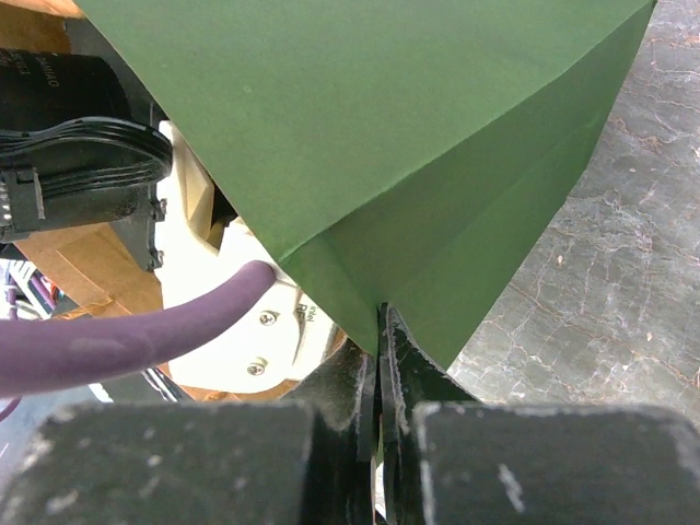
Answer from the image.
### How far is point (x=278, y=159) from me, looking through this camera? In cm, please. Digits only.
11.0

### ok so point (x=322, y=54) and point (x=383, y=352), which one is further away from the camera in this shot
point (x=322, y=54)

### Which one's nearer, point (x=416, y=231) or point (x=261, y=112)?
point (x=261, y=112)

